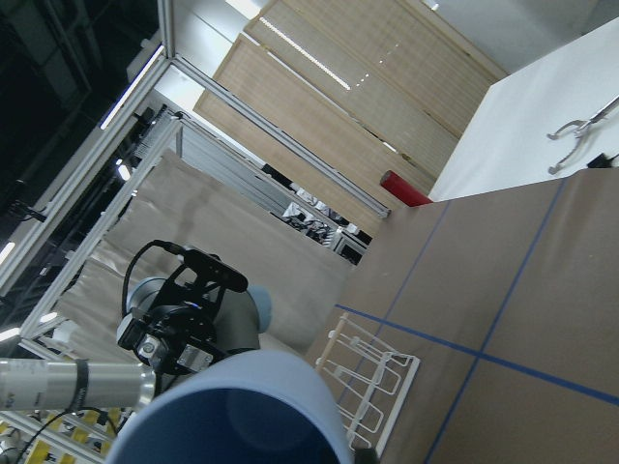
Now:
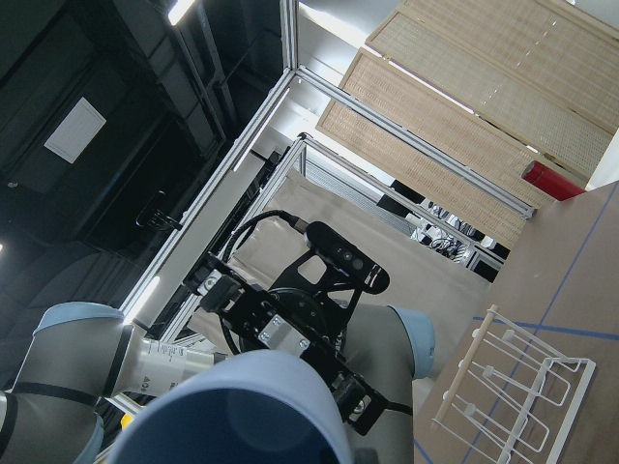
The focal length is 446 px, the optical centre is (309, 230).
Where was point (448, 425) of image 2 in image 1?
hidden
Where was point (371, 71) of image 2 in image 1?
[250, 59]
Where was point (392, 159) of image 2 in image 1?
[268, 150]
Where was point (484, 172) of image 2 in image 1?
[351, 167]
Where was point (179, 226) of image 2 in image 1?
[42, 218]
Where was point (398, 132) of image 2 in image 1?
[273, 132]
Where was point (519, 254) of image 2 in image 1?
[374, 252]
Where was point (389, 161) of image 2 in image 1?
[265, 151]
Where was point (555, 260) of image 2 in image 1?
[400, 262]
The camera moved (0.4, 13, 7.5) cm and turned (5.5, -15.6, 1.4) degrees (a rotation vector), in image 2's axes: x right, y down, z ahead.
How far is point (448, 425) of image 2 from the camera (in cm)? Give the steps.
In image 1: hidden, so can't triangulate
Depth by eye ≈ 109.1 cm
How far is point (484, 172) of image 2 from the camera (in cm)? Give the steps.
In image 1: (351, 167)
Lens distortion: small
Without the rotation = (351, 167) rotated by (-5.5, 15.6, -1.4) degrees = (478, 205)
Shift in y = 205 - 172 = 33 px
Pixels from centre = 205 - 230 = -25 px
Depth = (focal length · move down - pixels from centre · move ahead) / shift = (446 · 13 - (-25) · 7.5) / 33 = (5798 - (-187.5)) / 33 = 5985.5 / 33 = 181.4 cm
